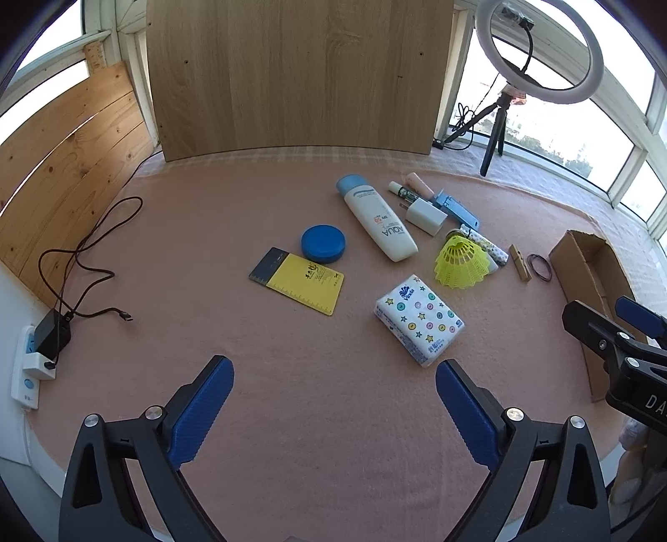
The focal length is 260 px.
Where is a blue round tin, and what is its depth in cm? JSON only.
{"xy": [323, 243], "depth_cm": 28.1}
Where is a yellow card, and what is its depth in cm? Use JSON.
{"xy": [298, 279], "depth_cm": 26.8}
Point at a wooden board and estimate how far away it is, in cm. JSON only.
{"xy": [292, 75], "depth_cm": 32.1}
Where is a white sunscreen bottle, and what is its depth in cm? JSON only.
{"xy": [377, 217], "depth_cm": 29.1}
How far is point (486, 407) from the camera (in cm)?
6.9
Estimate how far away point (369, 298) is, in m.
0.26
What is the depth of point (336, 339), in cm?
23.6
